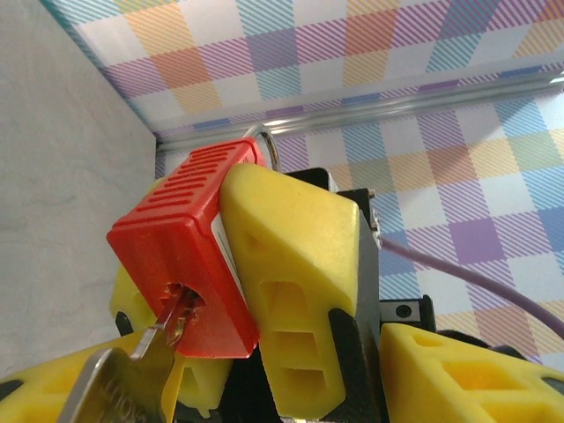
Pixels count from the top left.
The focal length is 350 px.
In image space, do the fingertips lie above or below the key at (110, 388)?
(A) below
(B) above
(B) above
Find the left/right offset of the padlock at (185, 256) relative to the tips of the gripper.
left: 1.9cm
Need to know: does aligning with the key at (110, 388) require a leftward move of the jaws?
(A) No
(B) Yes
(B) Yes
